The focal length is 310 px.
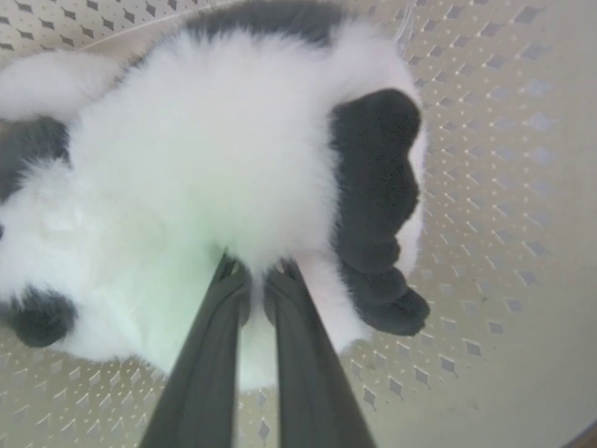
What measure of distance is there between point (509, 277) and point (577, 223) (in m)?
0.035

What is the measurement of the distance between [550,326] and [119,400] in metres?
0.199

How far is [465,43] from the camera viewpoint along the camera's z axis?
13.9 cm

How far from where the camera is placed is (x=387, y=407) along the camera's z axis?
135mm

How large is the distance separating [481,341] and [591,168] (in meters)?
0.079

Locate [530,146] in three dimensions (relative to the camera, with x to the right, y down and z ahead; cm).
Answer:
(9.3, -3.1, 12.9)

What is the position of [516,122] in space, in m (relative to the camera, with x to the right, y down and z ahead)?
(0.090, -0.042, 0.132)

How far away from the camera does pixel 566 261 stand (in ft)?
0.405

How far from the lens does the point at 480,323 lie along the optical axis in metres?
0.144

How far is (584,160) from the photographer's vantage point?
4.38 inches

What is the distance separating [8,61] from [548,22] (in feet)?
0.825

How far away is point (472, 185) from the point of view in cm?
16.3

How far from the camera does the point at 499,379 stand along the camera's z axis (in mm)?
126

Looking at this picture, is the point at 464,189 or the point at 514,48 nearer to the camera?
the point at 514,48

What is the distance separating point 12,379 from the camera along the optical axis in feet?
0.450

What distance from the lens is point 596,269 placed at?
0.371 ft

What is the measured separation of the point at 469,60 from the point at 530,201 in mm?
68

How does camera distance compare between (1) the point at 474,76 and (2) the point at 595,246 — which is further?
(1) the point at 474,76

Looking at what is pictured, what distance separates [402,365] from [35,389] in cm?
18.5

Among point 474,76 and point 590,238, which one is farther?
point 474,76

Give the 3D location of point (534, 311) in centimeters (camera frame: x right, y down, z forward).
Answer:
(9.4, 3.5, 12.9)
